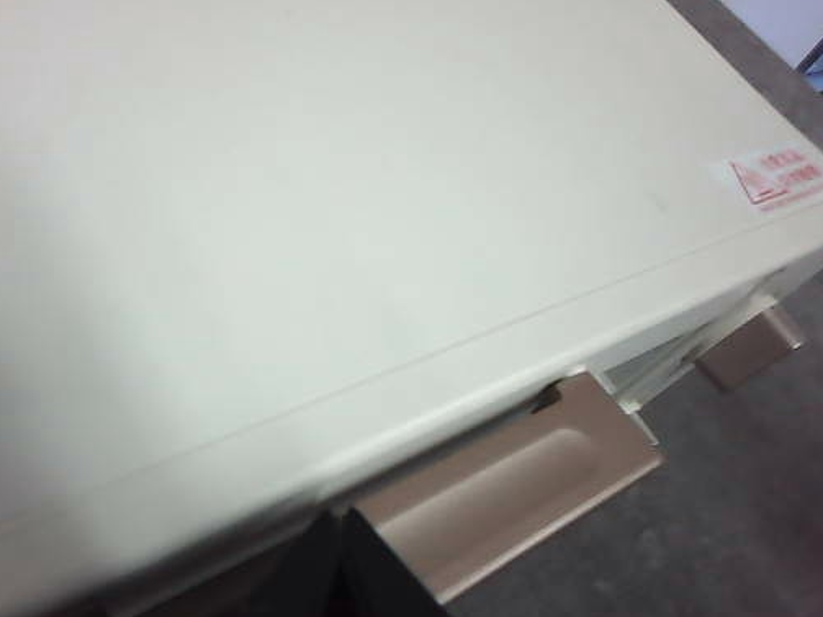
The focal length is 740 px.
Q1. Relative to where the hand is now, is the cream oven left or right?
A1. left

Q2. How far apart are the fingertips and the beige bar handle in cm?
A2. roughly 4.9 cm

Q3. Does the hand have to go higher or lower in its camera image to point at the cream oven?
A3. up

